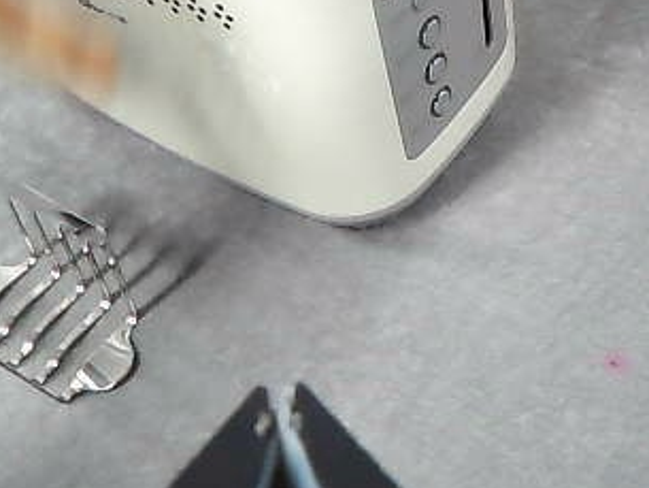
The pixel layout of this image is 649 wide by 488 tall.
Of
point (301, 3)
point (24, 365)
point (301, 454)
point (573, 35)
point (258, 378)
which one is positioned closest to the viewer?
point (301, 454)

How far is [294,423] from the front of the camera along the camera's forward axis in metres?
0.116

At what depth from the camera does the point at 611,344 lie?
0.414 metres

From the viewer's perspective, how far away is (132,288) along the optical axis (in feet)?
1.583

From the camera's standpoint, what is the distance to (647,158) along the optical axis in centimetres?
46.1

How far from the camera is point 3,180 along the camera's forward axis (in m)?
0.545

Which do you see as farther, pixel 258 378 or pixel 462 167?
pixel 462 167

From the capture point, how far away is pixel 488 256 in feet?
1.476

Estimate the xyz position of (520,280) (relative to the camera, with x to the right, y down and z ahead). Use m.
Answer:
(0.088, 0.016, 0.439)

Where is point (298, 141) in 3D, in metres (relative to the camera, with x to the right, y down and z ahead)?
(-0.011, -0.044, 0.408)

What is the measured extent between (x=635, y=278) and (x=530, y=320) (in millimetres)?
49

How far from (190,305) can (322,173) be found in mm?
100

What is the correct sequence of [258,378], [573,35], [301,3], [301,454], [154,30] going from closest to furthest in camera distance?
[301,454] → [301,3] → [154,30] → [258,378] → [573,35]

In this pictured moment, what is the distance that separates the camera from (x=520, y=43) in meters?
0.519

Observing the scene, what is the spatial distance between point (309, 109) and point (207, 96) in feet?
0.186

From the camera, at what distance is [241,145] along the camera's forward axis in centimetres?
44.1

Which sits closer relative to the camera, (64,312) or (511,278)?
(511,278)

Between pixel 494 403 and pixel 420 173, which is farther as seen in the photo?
pixel 420 173

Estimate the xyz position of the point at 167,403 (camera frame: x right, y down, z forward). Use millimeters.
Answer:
(-73, 74, 441)

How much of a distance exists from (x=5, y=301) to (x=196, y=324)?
0.361ft

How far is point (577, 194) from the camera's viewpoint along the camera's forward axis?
45.9cm

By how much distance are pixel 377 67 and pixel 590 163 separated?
0.141m

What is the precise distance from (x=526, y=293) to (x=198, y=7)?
19.2 cm
